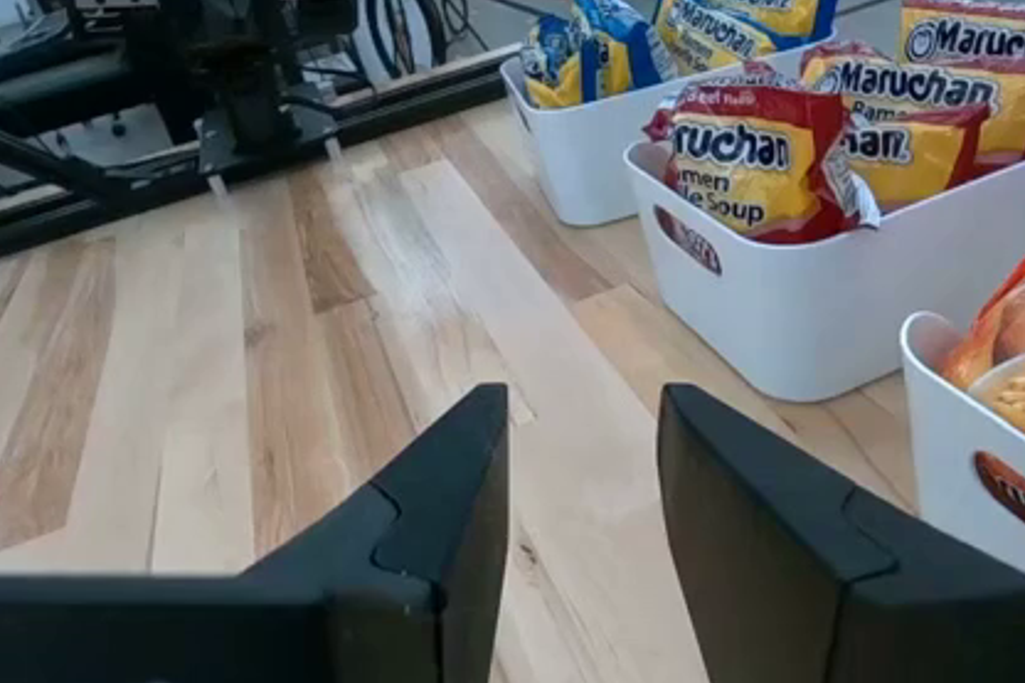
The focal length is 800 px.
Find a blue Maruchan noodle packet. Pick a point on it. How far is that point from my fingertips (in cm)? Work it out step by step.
Where the fingertips would meet: at (583, 417), depth ≈ 10.9 cm
Blue Maruchan noodle packet: at (787, 6), depth ≈ 49.6 cm
Forward = object depth − fingertip depth = 49.6 − 10.9 = 38.7 cm
Right of the fingertips ≈ 16.5 cm
Down from the fingertips ≈ -19.1 cm
Total distance = √(forward² + right² + down²) = √(38.7² + 16.5² + (-19.1)²) = 46.2 cm
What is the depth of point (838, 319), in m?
0.311
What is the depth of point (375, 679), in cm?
4.2
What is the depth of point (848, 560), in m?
0.060
